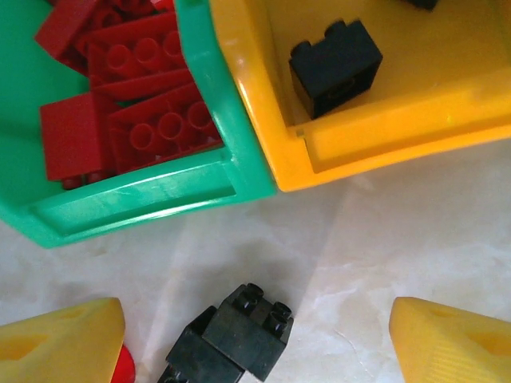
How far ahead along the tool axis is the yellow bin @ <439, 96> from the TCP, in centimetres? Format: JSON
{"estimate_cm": 3.9}
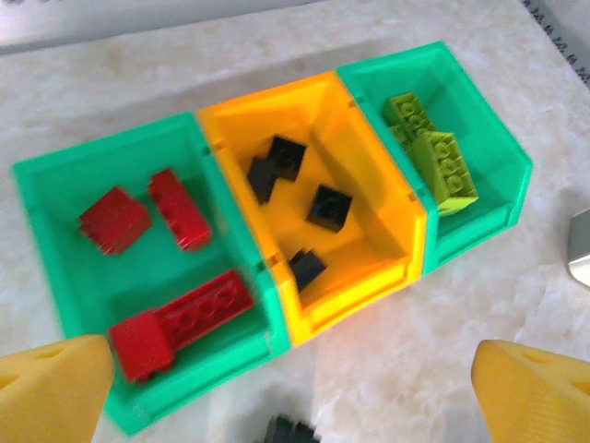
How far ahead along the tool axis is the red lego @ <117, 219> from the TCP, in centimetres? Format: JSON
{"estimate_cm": 17.1}
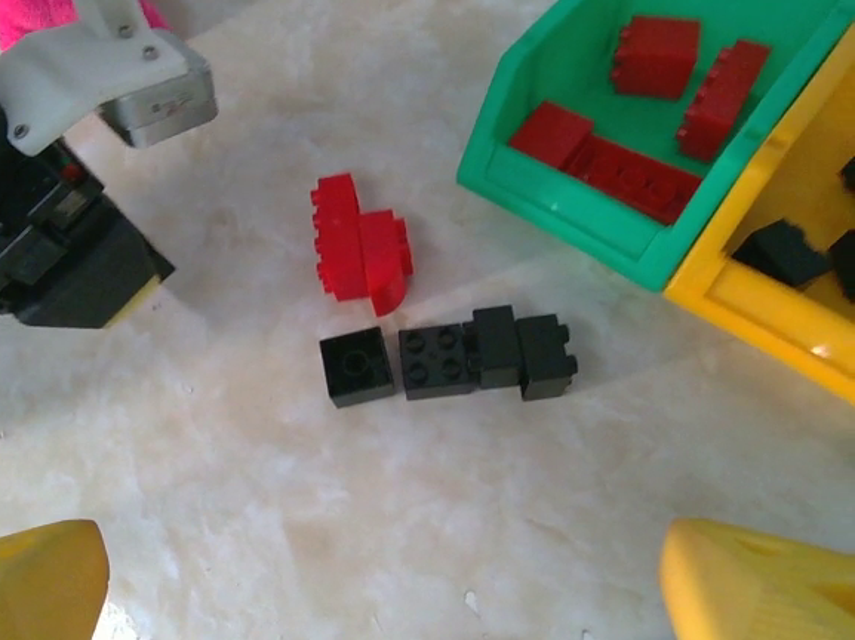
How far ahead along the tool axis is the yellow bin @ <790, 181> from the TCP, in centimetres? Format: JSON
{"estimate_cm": 25.1}
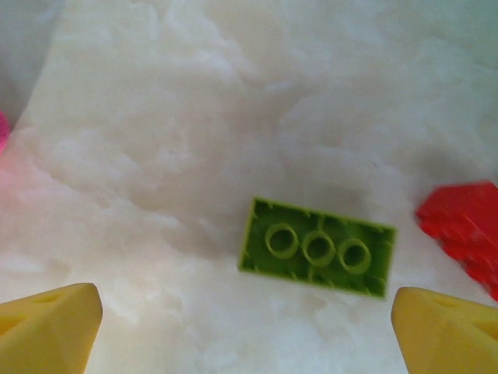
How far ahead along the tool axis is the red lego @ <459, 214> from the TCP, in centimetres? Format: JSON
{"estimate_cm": 4.1}
